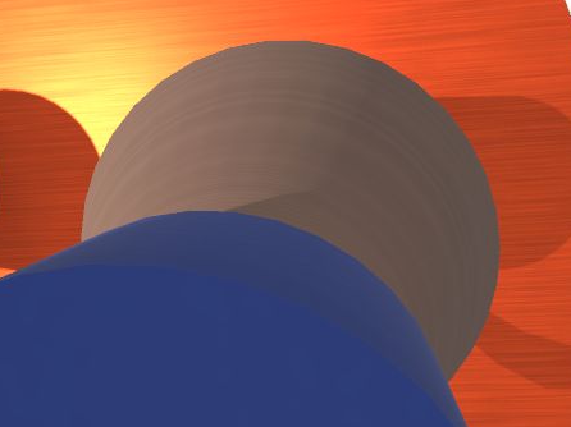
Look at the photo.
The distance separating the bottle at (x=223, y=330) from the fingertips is 125 millimeters.
